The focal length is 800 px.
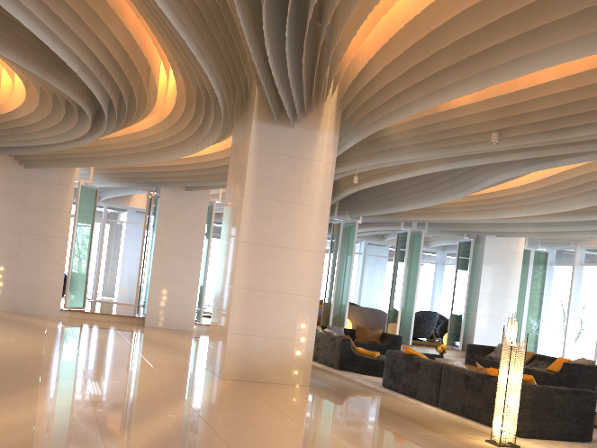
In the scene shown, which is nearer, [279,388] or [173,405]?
[173,405]

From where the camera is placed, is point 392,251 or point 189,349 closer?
point 189,349

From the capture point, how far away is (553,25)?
694 centimetres

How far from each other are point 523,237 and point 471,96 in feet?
44.4

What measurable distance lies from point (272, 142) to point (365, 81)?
1799mm

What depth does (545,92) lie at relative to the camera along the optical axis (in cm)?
935

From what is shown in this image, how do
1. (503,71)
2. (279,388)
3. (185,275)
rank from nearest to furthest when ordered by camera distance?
(503,71) → (279,388) → (185,275)

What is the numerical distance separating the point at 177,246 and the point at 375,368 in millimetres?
8167

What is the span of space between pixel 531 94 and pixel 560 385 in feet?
23.5

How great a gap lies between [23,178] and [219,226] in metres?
9.78

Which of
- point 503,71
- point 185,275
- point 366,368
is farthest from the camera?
point 185,275

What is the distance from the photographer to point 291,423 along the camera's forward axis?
7702mm

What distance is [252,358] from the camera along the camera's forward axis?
10781 millimetres

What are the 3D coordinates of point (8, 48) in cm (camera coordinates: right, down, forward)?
(-321, -194, 894)

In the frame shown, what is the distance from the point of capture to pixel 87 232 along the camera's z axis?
67.0ft

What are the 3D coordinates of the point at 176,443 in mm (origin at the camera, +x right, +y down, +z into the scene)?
(-956, 1706, 6092)

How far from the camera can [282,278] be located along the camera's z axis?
35.9ft

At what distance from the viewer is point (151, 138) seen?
15.1m

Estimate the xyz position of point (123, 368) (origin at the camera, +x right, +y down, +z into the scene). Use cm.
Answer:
(-235, 193, 1053)

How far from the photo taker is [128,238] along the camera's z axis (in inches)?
1076

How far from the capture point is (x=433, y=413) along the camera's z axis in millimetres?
9744

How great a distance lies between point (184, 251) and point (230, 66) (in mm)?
11344

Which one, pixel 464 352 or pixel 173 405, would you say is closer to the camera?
pixel 173 405
